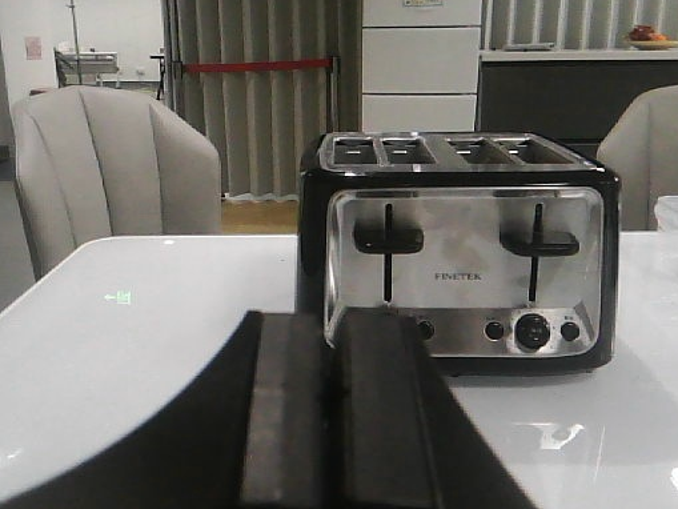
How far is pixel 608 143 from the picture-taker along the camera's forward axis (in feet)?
5.473

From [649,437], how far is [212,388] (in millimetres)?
465

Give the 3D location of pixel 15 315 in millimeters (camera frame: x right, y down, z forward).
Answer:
(-334, 62, 680)

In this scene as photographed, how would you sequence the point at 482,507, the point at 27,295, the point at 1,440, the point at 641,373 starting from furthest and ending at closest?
1. the point at 27,295
2. the point at 641,373
3. the point at 1,440
4. the point at 482,507

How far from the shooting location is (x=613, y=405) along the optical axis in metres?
0.516

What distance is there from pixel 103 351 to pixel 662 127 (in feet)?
5.062

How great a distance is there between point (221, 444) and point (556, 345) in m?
0.486

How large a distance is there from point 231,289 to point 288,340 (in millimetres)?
646

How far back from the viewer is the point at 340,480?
0.255ft

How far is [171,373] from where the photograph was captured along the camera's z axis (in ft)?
1.841

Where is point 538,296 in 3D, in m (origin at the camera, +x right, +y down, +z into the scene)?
(0.158, 0.033, 0.523)

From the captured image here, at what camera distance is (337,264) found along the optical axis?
51.3 cm

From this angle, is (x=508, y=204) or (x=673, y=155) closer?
(x=508, y=204)

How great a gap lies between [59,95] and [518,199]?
4.142 feet

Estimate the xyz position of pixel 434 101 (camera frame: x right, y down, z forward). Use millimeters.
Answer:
(510, -811, 3436)

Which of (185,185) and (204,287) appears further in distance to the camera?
(185,185)

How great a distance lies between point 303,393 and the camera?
0.305 feet

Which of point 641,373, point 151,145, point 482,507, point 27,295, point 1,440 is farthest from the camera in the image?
point 151,145

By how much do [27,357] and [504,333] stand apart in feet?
1.359

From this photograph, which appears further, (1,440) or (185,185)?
(185,185)

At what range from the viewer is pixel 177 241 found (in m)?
0.914

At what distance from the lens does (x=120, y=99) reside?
1.572 m

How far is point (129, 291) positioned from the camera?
74.3cm
